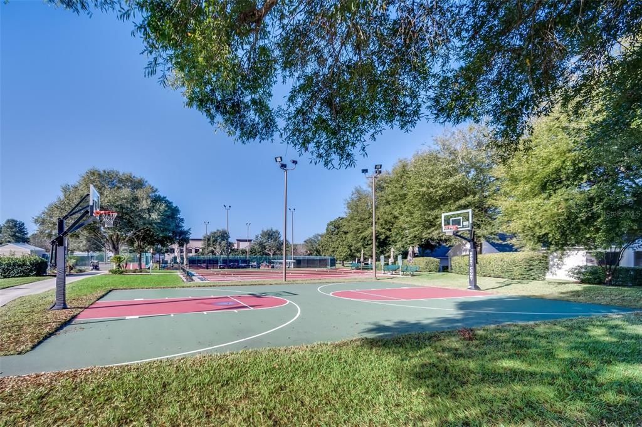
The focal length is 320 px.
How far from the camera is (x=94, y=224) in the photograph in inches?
1118

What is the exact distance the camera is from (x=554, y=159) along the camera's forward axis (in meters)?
14.9

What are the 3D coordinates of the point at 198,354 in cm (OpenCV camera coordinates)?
(-212, 245, 547)

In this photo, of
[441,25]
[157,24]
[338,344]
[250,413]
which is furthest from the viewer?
[338,344]

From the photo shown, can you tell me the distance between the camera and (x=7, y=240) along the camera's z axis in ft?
240

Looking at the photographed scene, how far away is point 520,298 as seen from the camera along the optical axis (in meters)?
13.4

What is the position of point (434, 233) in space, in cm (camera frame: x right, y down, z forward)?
(990, 177, 2747)

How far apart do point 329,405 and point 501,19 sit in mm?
5748

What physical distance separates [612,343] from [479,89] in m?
5.18

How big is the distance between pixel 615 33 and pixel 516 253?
19.7 metres

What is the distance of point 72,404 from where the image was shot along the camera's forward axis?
3.40 metres

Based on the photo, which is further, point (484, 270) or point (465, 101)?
point (484, 270)

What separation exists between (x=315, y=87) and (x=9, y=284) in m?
21.1

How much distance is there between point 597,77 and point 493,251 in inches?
1145

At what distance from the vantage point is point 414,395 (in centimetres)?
362

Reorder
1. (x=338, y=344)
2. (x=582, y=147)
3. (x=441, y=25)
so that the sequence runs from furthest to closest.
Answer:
(x=582, y=147) → (x=338, y=344) → (x=441, y=25)

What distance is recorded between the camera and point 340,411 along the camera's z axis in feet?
10.7

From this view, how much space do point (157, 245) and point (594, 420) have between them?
1618 inches

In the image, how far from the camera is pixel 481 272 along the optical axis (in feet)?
77.0

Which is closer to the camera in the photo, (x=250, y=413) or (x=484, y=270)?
(x=250, y=413)

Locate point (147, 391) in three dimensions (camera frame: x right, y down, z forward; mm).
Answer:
(-2042, 2101, 3719)

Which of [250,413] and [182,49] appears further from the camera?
[182,49]

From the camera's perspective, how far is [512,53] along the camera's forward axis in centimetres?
494
